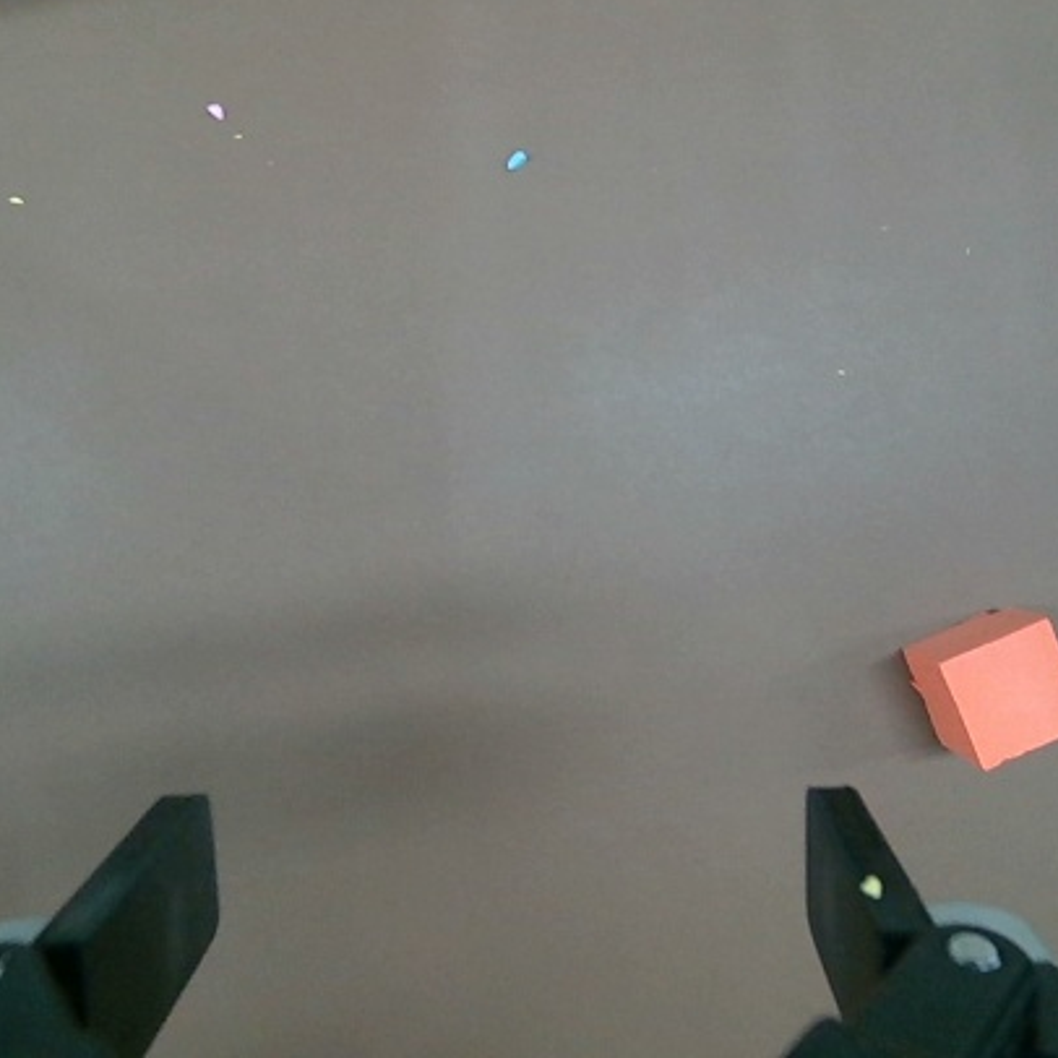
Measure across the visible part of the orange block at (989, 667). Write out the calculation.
Actual span ≈ 7.2 cm
Edge pixels: (969, 621), (1026, 753)
Apparent span = √((1026 - 969)² + (753 - 621)²) = 144 px
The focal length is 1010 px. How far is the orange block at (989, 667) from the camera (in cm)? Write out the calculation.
Depth = focal length × actual span / apparent span = 1010 × 7.2 / 144 = 50.5 cm
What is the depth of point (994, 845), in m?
0.563
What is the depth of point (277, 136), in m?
0.579
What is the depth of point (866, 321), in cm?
57.7
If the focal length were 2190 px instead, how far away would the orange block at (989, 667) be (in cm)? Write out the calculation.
Depth = focal length × actual span / apparent span = 2190 × 7.2 / 144 = 109.5 cm
